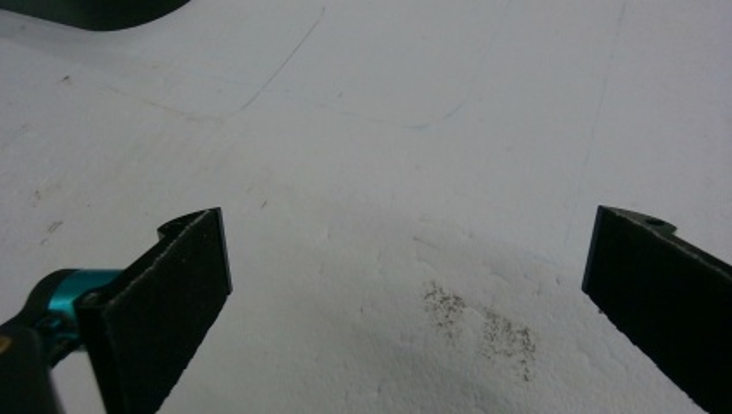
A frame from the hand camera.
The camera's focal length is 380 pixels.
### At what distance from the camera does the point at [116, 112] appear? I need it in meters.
I'd say 0.264 m.

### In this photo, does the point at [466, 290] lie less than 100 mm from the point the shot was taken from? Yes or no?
No

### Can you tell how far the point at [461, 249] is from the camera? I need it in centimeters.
It's about 17.9 cm away.

